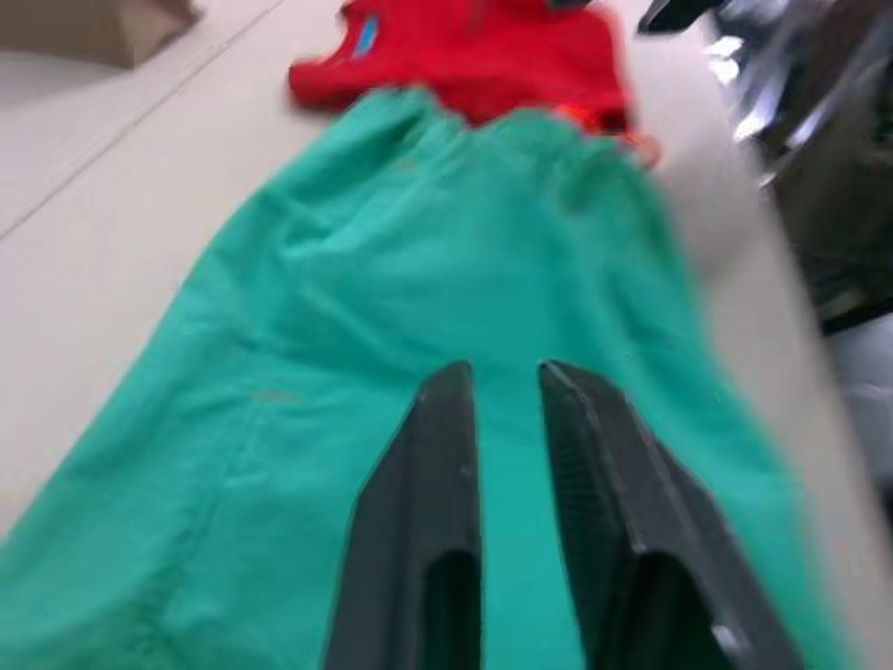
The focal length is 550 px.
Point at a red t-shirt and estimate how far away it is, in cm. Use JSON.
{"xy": [494, 56], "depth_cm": 39.3}
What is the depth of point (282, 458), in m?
0.18
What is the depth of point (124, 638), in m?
0.14
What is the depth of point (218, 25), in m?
0.46
